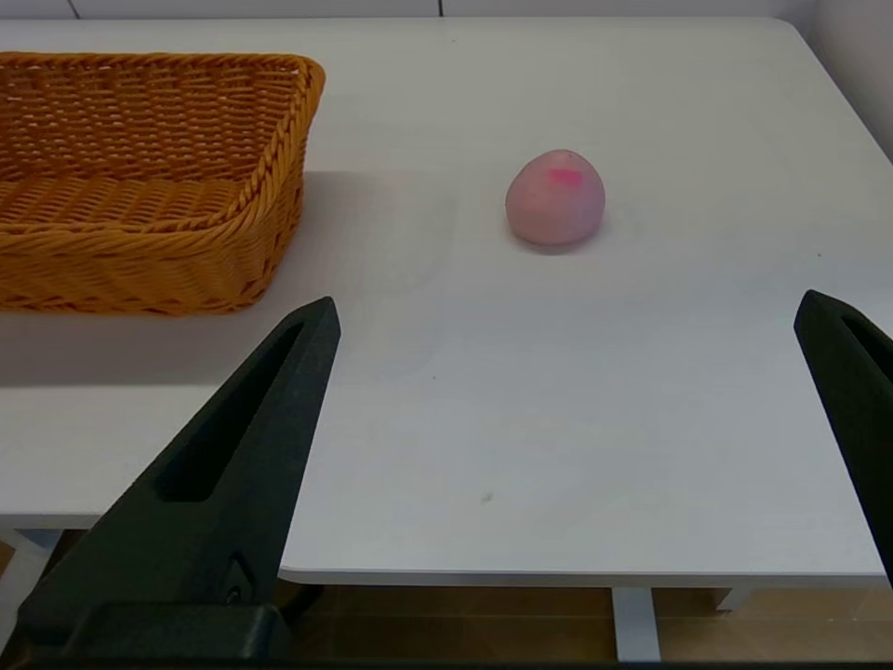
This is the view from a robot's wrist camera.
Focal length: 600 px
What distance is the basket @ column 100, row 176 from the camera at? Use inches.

That's 17.0 inches.

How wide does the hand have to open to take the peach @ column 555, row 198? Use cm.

The peach @ column 555, row 198: about 6.2 centimeters.

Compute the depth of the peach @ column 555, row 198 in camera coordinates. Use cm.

35.9 centimeters, roughly.

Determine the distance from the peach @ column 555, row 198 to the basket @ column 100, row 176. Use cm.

Around 33.3 centimeters.

